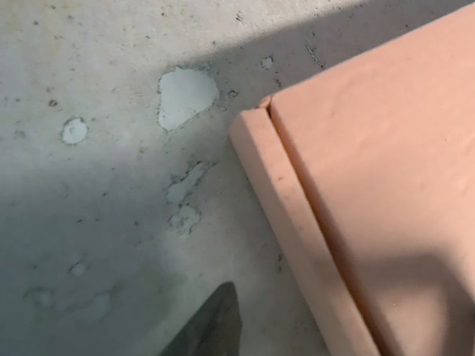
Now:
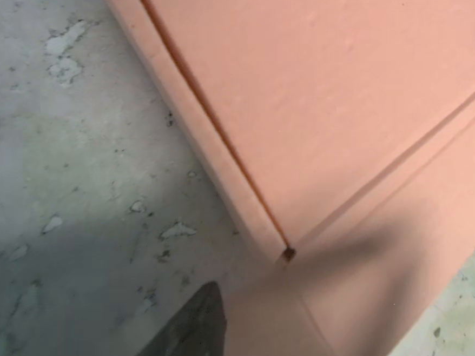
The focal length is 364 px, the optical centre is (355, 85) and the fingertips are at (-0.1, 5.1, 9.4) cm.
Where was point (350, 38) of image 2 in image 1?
out of view
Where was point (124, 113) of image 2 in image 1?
[238, 263]
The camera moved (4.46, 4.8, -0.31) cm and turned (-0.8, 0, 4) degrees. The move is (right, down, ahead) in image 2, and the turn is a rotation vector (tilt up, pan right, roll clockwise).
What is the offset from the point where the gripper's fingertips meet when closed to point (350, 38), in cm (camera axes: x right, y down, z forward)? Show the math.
In image 1: out of view, so can't triangulate
Estimated depth ≈ 12.6 cm
Right of the camera = (x - centre x) * depth / focal length = (350 - 355) * 12.6 / 364 = -0.2 cm
Down from the camera = (y - centre y) * depth / focal length = (38 - 85) * 12.6 / 364 = -1.6 cm
Offset = (right, down, depth) - fingertips = (-0.2, -1.6, 12.6) - (-0.1, 5.1, 9.4) = (-0.1, -6.7, 3.2) cm
Would the fingertips close on that exact spot? no
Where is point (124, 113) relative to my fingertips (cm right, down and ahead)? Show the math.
In image 1: (238, 263)
Lens distortion: small
Without the rotation = (238, 263) rotated by (0.8, 0, -4) degrees = (251, 264)
Disparity in y = 264 - 113 = 151 px
Pixels from centre = 264 - 85 = 179 px
Depth = (focal length * move down - pixels from centre * move ahead) / disparity = (364 * 4.8 - 179 * (-0.31)) / 151 = (1747.2 - (-55.49)) / 151 = 1802.69 / 151 = 11.9 cm
Right of the camera = (x - centre x) * depth / focal length = (124 - 355) * 11.9 / 364 = -7.6 cm
Down from the camera = (y - centre y) * depth / focal length = (113 - 85) * 11.9 / 364 = 0.9 cm
Offset = (right, down, depth) - fingertips = (-7.6, 0.9, 11.9) - (-0.1, 5.1, 9.4) = (-7.5, -4.2, 2.5) cm
Would the fingertips close on that exact spot? no
